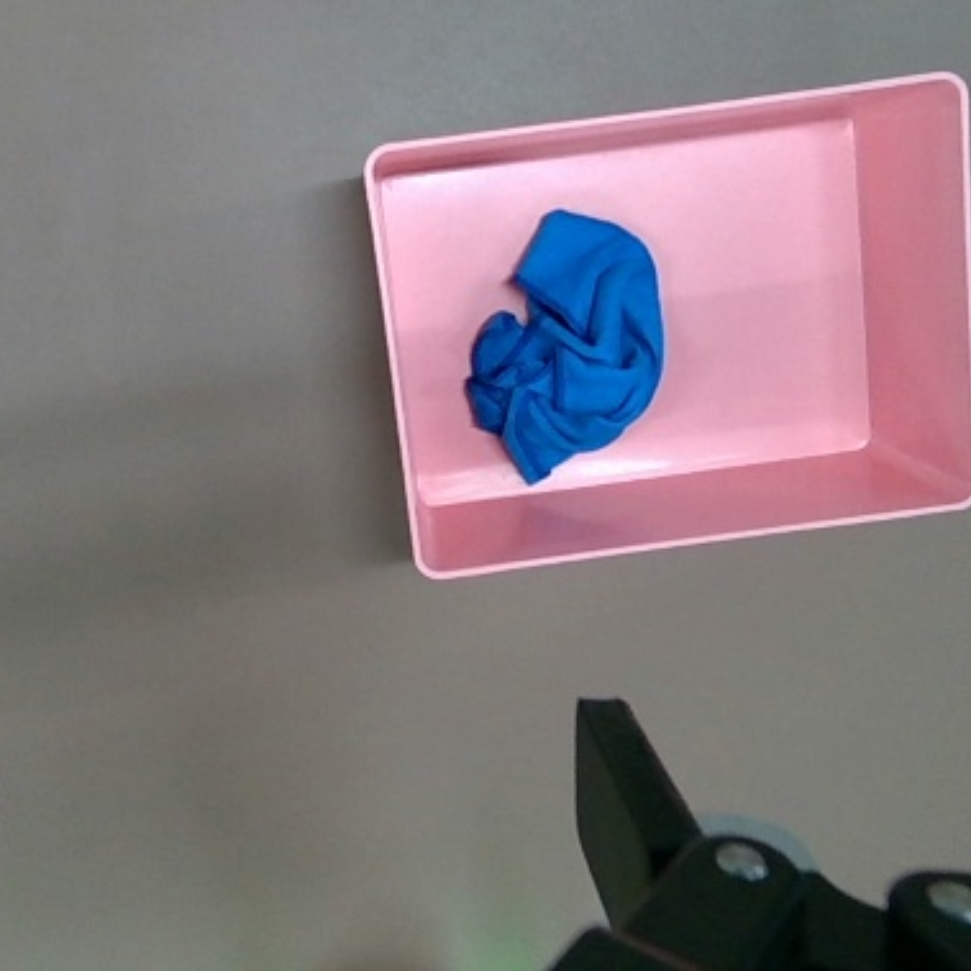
Which side edge of the image is the pink bin @ (800, 216) not close to, right or left?
A. left
B. right
A
If you ran np.fliplr on the photo, which side would the pink bin @ (800, 216) appear on, right or left?
A. left
B. right
A
